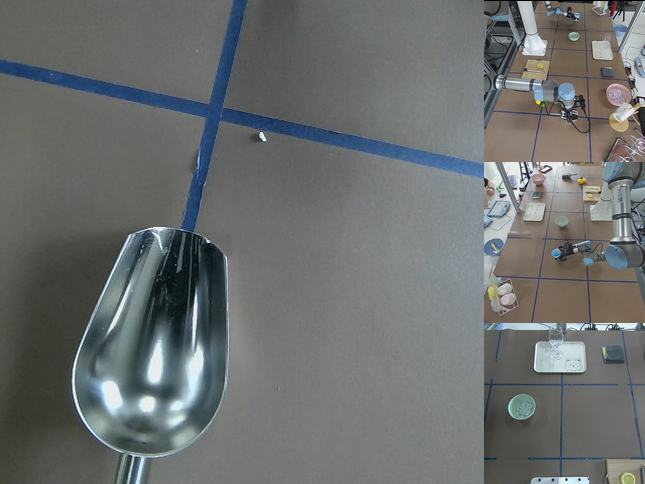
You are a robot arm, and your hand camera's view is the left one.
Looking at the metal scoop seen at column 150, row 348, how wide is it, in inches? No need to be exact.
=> around 4 inches
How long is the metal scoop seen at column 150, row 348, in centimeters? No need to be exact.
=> around 15 centimeters
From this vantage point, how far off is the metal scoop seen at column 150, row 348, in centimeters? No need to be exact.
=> around 31 centimeters
